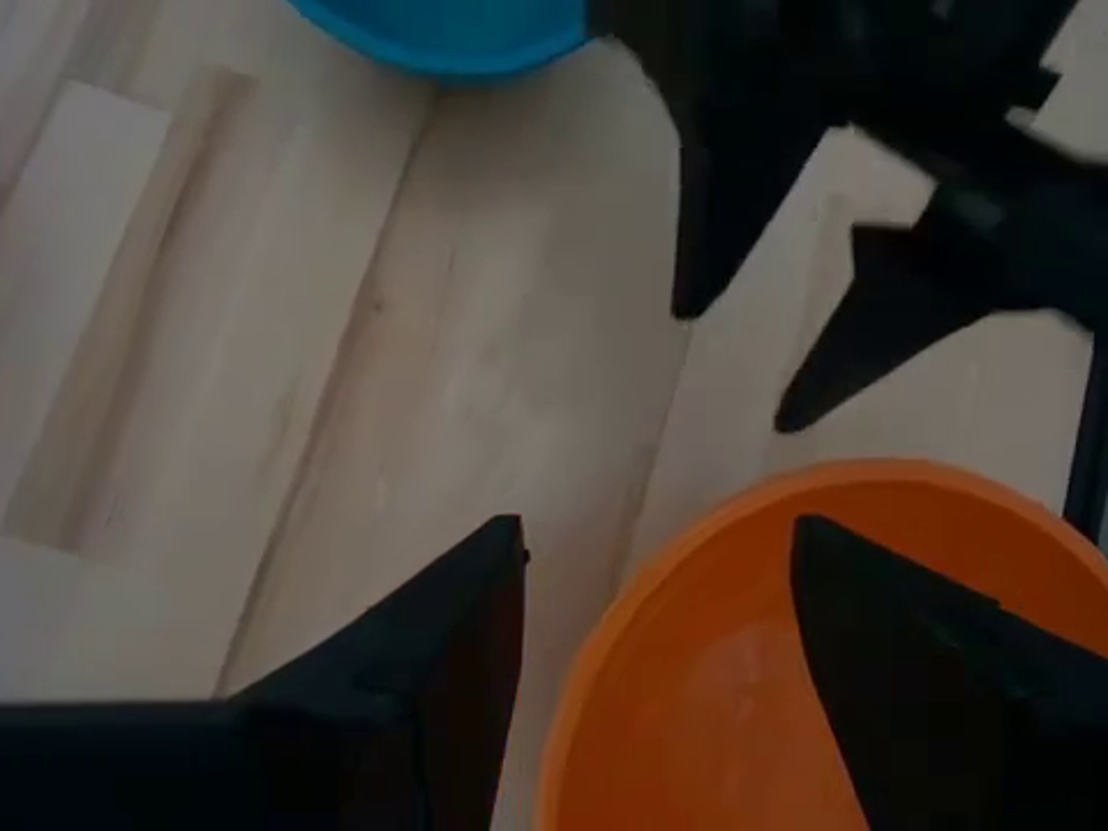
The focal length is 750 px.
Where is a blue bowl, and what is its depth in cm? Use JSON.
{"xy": [448, 38], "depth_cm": 32.4}
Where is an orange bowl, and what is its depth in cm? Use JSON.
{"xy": [691, 737], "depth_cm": 30.9}
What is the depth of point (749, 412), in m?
0.331
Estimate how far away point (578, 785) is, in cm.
23.9
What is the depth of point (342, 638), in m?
0.068
